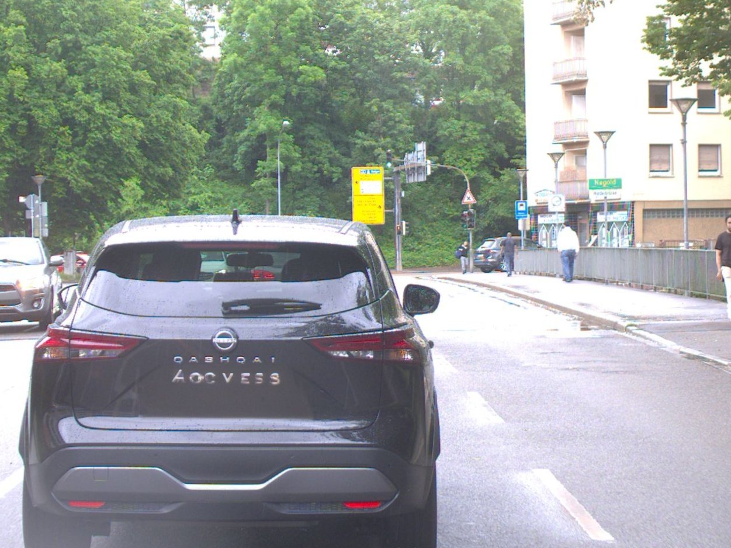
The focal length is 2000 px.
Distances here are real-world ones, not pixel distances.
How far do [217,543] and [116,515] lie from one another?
416mm

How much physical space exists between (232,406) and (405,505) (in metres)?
0.79

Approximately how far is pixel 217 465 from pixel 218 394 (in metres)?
0.28

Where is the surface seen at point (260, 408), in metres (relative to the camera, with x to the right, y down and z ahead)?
(-0.42, 0.53, 7.97)

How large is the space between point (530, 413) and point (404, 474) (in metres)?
9.39

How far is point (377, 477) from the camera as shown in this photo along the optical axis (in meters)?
7.93

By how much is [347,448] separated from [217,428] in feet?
1.73

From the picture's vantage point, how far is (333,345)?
26.0ft

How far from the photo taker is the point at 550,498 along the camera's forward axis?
1171 cm

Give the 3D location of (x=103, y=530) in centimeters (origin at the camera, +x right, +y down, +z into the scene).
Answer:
(-104, 101, 797)

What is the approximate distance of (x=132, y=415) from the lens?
7.97 metres

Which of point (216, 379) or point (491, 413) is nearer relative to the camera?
point (216, 379)

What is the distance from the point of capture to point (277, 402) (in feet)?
26.2

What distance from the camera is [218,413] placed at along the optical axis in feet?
26.0

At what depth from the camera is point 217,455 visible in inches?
313

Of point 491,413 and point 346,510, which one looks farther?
point 491,413

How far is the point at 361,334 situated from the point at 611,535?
9.40 feet

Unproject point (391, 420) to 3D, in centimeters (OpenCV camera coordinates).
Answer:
(10, 58, 795)

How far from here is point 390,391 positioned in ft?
26.3

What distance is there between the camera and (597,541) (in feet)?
33.5
